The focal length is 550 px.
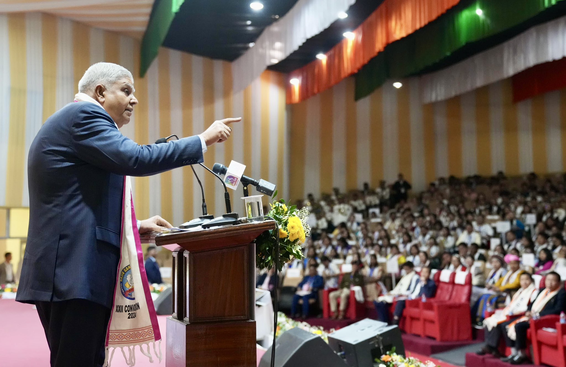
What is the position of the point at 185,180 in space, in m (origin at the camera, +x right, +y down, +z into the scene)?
(-2.07, -0.07, 11.62)

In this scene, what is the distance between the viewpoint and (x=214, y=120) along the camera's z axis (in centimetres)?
1212

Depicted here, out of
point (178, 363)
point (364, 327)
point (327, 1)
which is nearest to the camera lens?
point (178, 363)

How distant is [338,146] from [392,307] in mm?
7794

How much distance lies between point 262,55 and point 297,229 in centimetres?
813

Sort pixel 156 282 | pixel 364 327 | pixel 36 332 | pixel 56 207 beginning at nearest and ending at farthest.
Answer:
1. pixel 56 207
2. pixel 36 332
3. pixel 364 327
4. pixel 156 282

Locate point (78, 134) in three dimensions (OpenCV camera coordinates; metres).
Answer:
(-0.54, -0.13, 1.43)

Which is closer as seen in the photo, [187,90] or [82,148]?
[82,148]

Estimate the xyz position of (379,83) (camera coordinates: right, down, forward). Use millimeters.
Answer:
(2025, -2106, 11477)

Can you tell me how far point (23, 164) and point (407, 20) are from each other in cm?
647

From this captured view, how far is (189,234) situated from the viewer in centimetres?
162

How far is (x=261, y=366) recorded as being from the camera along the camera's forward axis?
2664 millimetres

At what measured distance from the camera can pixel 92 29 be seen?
10.0m

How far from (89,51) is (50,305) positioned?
9330mm

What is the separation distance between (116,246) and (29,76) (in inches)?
346

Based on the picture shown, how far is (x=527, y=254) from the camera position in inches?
269

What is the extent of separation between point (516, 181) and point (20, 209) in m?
10.6

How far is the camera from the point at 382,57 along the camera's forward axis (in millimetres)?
11148

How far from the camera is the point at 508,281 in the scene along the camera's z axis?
21.2 ft

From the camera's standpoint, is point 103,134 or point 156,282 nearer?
point 103,134

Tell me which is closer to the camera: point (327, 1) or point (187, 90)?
point (327, 1)

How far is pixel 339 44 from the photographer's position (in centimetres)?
1020

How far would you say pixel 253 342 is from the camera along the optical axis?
1.83 metres
